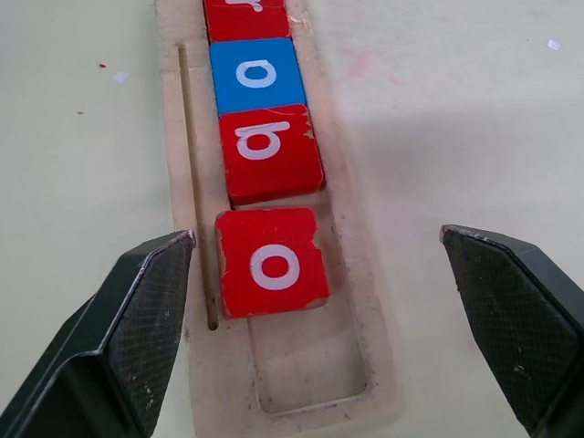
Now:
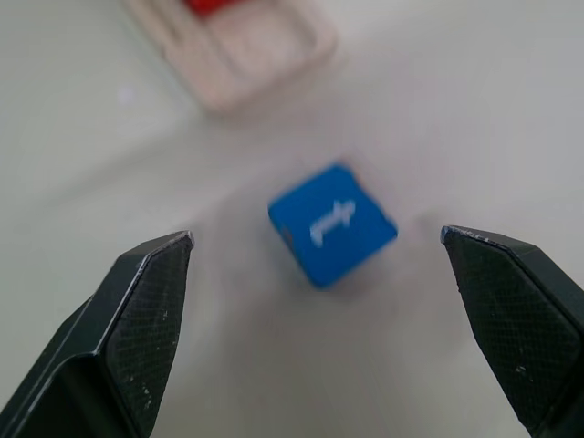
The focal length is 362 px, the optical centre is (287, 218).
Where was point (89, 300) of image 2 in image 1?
on the gripper
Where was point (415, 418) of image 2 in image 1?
out of view
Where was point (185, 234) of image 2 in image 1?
on the gripper
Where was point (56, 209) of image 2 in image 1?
out of view
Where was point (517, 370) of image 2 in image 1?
on the gripper
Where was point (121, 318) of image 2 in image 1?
on the gripper
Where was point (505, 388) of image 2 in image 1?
on the gripper
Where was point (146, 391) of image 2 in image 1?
on the gripper
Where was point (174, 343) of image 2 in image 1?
on the gripper
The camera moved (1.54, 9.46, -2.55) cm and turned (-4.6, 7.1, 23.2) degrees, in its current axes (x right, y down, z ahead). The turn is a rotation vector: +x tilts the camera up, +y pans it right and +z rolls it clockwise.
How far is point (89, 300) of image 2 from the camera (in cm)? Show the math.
Match in image 1: it moves with the camera, so can't triangulate
Depth ≈ 6.4 cm
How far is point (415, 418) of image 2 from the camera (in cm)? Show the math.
Match in image 1: out of view, so can't triangulate
Depth ≈ 8.3 cm
